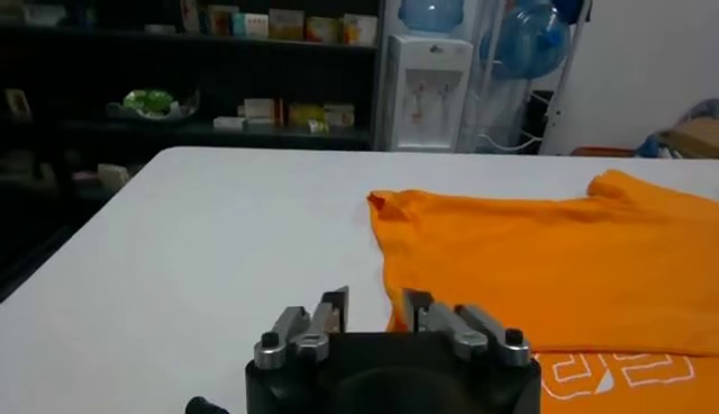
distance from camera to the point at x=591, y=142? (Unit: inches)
82.6 in
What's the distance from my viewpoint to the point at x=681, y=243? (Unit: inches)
16.4 in
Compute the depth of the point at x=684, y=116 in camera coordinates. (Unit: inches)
81.1 in
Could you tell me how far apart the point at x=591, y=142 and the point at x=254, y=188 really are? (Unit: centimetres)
220.6 cm
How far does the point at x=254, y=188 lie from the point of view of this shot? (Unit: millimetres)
474 mm
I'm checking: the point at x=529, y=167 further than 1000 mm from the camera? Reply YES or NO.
NO
